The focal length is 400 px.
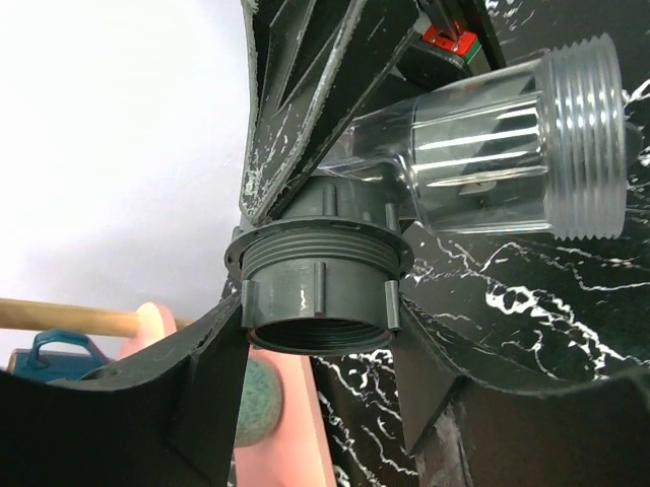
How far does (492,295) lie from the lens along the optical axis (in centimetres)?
34.5

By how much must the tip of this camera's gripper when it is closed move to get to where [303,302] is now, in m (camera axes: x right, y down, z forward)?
(-0.005, -0.003, -0.036)

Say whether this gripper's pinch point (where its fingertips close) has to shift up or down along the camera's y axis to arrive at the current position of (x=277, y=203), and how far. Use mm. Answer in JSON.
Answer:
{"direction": "up", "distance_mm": 33}

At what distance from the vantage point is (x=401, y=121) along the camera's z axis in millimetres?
130

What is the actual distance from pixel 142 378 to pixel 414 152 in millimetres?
99

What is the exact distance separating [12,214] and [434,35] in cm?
61.8

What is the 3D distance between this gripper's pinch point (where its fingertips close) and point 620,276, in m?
0.25

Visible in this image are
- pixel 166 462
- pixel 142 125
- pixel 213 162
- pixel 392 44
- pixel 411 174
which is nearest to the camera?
pixel 166 462

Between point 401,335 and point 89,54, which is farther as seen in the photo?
point 89,54

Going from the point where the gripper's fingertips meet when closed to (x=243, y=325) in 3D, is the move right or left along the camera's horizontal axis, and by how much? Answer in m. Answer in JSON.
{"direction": "left", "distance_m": 0.024}

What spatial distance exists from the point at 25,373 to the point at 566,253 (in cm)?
46.3

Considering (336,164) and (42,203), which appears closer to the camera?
(336,164)

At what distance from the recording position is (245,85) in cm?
68.8

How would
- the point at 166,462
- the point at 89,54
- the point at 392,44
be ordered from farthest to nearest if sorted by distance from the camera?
the point at 89,54 → the point at 392,44 → the point at 166,462

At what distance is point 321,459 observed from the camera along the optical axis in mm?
423

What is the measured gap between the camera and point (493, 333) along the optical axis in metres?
0.34

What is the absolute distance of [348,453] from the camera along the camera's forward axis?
42.8cm

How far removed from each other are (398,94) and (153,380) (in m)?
0.15

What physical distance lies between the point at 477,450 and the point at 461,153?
0.08 metres

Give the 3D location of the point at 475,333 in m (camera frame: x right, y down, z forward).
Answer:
(0.132, 0.076, 0.349)

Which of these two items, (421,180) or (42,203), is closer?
(421,180)

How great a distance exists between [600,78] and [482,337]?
0.921ft

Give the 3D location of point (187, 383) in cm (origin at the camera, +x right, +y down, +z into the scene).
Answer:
(-2.7, 2.7, 7.7)

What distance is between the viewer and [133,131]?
1.973ft

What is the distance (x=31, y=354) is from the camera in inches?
13.66

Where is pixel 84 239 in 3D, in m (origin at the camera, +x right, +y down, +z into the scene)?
(-0.367, -0.011, 0.596)

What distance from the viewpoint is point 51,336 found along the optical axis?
1.171 feet
